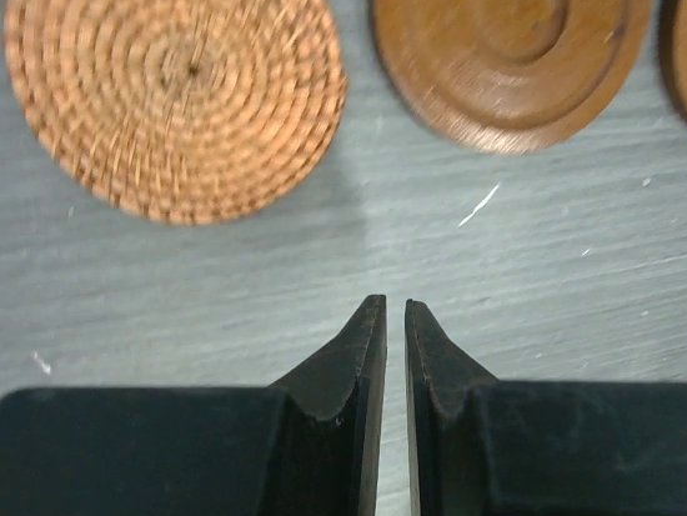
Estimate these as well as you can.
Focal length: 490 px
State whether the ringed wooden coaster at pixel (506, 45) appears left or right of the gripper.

Right

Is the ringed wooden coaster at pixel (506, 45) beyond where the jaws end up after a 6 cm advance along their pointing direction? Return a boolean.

True

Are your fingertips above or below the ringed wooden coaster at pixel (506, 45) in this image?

Below

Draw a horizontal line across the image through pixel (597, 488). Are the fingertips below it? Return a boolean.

False

